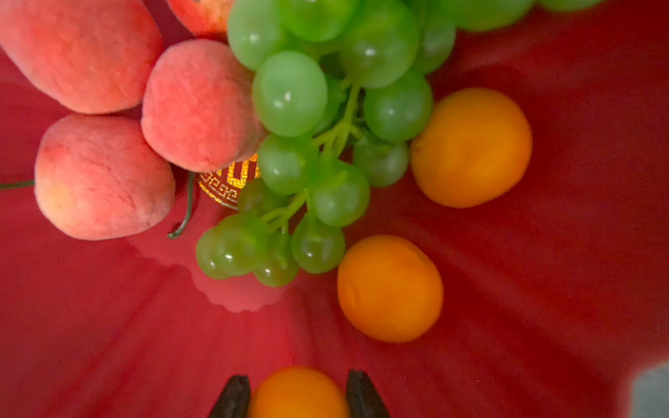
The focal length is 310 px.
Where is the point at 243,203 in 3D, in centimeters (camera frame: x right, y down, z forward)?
(-3.2, -0.2, 10.4)

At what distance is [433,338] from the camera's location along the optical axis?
0.102m

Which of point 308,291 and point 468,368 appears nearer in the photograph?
point 468,368

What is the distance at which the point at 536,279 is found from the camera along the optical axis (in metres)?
0.093

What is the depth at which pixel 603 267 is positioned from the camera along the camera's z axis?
8.6 cm

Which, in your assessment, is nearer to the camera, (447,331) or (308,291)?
(447,331)

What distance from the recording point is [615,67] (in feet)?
0.287

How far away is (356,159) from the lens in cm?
10.0

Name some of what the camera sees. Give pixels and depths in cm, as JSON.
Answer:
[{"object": "fruit bowl", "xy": [58, 369], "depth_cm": 9.4}, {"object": "peaches", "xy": [196, 106], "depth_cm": 7.9}]

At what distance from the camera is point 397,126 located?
87 mm

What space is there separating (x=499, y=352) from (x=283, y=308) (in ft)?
0.238

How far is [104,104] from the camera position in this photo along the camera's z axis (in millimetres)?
84

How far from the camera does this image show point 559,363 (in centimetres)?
8.4

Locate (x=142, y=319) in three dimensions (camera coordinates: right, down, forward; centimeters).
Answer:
(-7.5, 4.0, 11.1)

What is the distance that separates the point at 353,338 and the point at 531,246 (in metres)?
0.062

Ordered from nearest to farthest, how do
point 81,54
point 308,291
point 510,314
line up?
point 81,54
point 510,314
point 308,291

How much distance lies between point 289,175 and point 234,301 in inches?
2.54

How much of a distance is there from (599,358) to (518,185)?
0.152 ft
